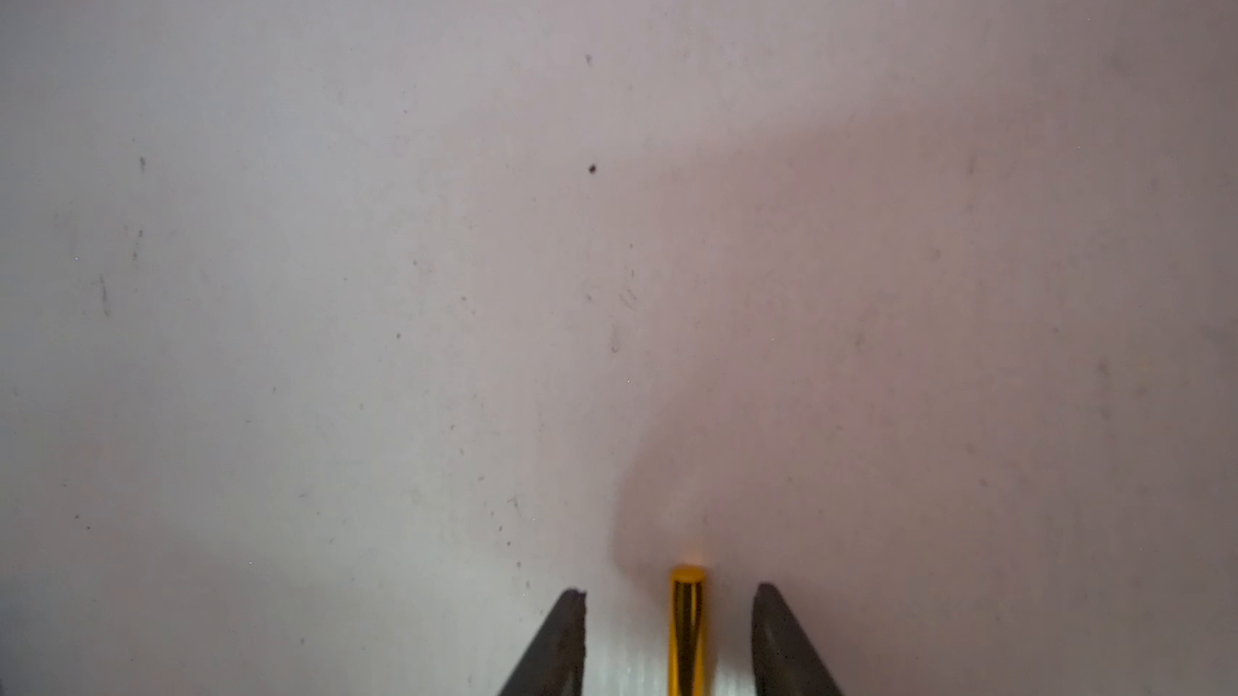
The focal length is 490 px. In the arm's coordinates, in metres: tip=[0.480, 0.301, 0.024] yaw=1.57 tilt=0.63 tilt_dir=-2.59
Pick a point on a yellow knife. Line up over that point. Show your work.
Yellow knife: at (687, 655)
Spot straight below the gripper: (689, 597)
Error right in the picture ≈ 0.000 m
Error up in the picture ≈ -0.011 m
Picture right, in the arm's axes = (cos(yaw), sin(yaw)) = (cos(1.57), sin(1.57)) = (0.001, 1.000)
Picture up, in the arm's axes = (-sin(yaw), cos(yaw)) = (-1.000, 0.001)
Move = error right × picture right + error up × picture up = 0.000 × (0.001, 1.000) + (-0.011) × (-1.000, 0.001) = (0.011, 0.000) m
Goal = tip + move = (0.480, 0.301) + (0.011, 0.000) = (0.491, 0.301) m
Length of the move = √(0.011² + 0.000²) = 0.011 m
Already lined up (within 0.02 m)? 0.011 < 0.02, so yes
